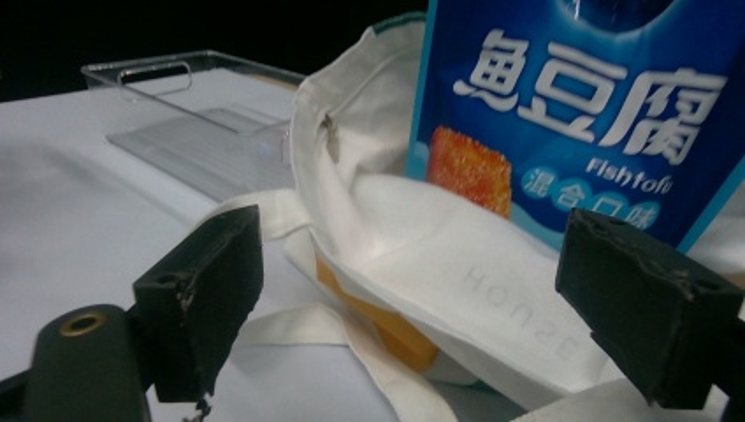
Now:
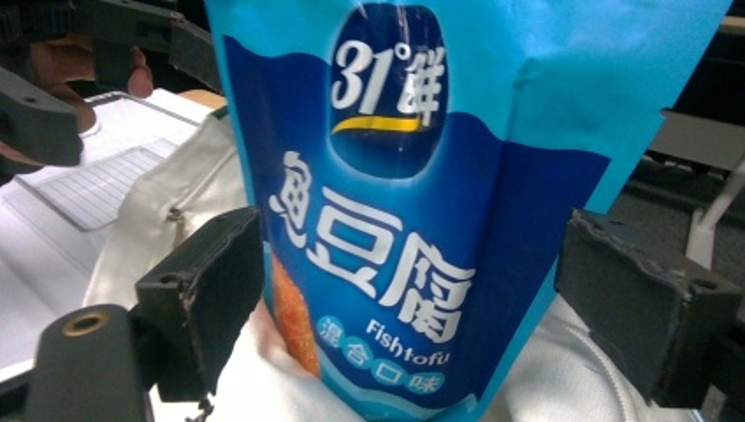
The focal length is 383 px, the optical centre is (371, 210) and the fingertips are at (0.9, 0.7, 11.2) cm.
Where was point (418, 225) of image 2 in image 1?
[652, 62]
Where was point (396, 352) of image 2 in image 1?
[623, 181]
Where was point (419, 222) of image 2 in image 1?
[654, 59]
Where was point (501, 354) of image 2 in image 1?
[730, 170]
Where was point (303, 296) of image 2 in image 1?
[504, 156]
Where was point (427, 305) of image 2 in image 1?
[669, 124]
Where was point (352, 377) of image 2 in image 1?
[555, 223]
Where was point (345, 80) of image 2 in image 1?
out of view
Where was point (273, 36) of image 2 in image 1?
out of view
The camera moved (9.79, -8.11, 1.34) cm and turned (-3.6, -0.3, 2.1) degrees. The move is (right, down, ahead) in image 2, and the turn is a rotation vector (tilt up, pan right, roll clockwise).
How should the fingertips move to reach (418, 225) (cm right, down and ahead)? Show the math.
Same point in image 1: (652, 62)
Lens distortion: small
With the camera's turn undone = (652, 62) rotated by (3.6, 0.3, -2.1) degrees = (657, 22)
Parallax in x = 657 - 418 = 239 px
Pixels from centre = 657 - 371 = 286 px
Depth = (focal length * move right - pixels from centre * move ahead) / parallax = (383 * 9.79 - 286 * 1.34) / 239 = (3749.57 - 383.24) / 239 = 3366.33 / 239 = 14.1 cm
Right of the camera = (x - centre x) * depth / focal length = (418 - 371) * 14.1 / 383 = 1.7 cm
Down from the camera = (y - centre y) * depth / focal length = (225 - 210) * 14.1 / 383 = 0.6 cm
Offset = (right, down, depth) - fingertips = (1.7, 0.6, 14.1) - (0.9, 0.7, 11.2) = (0.8, -0.1, 2.9) cm
Between the fingers? no
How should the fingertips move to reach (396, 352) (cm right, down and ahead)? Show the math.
Same point in image 1: (623, 181)
Lens distortion: small
With the camera's turn undone = (623, 181) rotated by (3.6, 0.3, -2.1) degrees = (626, 147)
Parallax in x = 626 - 396 = 230 px
Pixels from centre = 626 - 371 = 255 px
Depth = (focal length * move right - pixels from centre * move ahead) / parallax = (383 * 9.79 - 255 * 1.34) / 230 = (3749.57 - 341.7) / 230 = 3407.87 / 230 = 14.8 cm
Right of the camera = (x - centre x) * depth / focal length = (396 - 371) * 14.8 / 383 = 1.0 cm
Down from the camera = (y - centre y) * depth / focal length = (352 - 210) * 14.8 / 383 = 5.5 cm
Offset = (right, down, depth) - fingertips = (1.0, 5.5, 14.8) - (0.9, 0.7, 11.2) = (0.1, 4.8, 3.6) cm
Between the fingers? no
